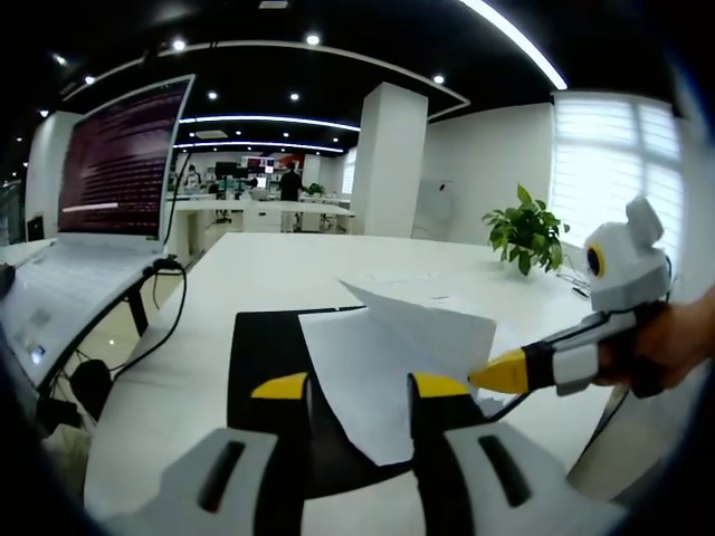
Work out how far the raised page at 402,346 is from the camera's viewpoint. No need to be exact. Answer: 0.3 m
Work out how far the spot at pixel 307,69 is from the camera's viewpoint. No need to be exact. Answer: 2.5 m
Between the spot at pixel 439,206 and the spot at pixel 273,142, which is at greater depth? Answer: the spot at pixel 273,142
Compute the depth of the spot at pixel 178,163 in camera coordinates. No need to be exact. Answer: 4.1 m
What's the depth to the spot at pixel 518,160? No need to be exact. Answer: 2.2 m
